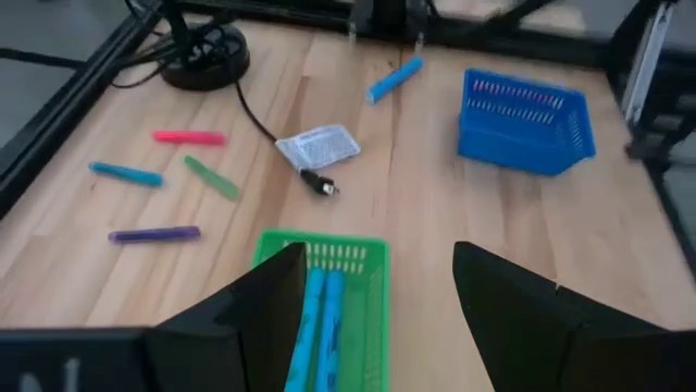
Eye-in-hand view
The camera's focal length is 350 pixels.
sensor-to-surface at x=662, y=184 distance (centimeters):
44.4
the surface at x=49, y=164 depth estimate (centimeters):
39.5
nearer item, the surface at x=399, y=282 vs the surface at x=544, y=58:
surface at x=399, y=282
depth to the surface at x=549, y=290 (centimeters):
7.3
camera depth of the surface at x=88, y=161 (centimeters):
40.1
depth reading for the surface at x=317, y=139 (centimeters):
43.7
